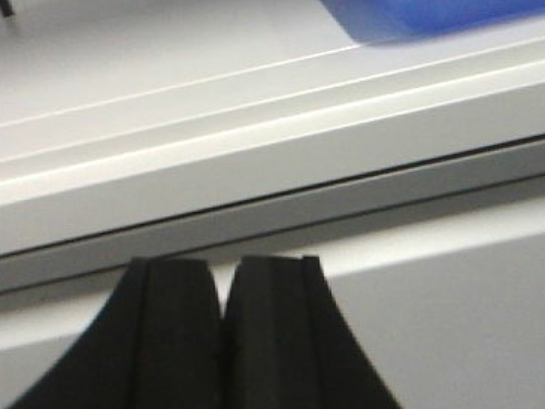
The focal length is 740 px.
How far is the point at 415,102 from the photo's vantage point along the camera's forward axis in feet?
1.035

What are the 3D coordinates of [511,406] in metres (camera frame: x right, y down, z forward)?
(0.112, 0.094, 0.372)

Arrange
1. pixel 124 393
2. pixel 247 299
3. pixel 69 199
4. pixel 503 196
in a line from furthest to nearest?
pixel 503 196, pixel 69 199, pixel 247 299, pixel 124 393

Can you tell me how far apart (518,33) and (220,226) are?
0.165 meters

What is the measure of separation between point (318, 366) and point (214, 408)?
0.55 inches

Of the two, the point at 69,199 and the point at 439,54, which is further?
the point at 439,54

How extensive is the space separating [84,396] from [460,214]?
0.276m

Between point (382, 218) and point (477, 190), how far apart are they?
43mm

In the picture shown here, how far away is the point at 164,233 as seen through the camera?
0.318 meters

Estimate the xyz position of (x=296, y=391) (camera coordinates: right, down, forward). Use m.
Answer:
(0.003, 0.021, 0.086)

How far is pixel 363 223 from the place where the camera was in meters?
0.333

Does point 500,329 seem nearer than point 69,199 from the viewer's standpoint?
No

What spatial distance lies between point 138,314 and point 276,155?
0.703 ft

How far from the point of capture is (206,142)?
31.8 cm

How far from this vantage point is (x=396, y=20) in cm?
37.4

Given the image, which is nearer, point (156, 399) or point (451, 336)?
point (156, 399)

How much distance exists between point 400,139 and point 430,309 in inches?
3.28

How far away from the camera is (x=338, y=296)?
1.110 ft

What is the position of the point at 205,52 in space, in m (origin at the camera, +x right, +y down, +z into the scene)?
(-0.040, -0.090, 0.430)

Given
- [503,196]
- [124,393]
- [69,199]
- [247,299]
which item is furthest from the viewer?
[503,196]

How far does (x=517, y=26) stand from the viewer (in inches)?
13.98

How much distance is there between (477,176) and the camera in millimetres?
323

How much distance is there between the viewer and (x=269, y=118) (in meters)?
0.325
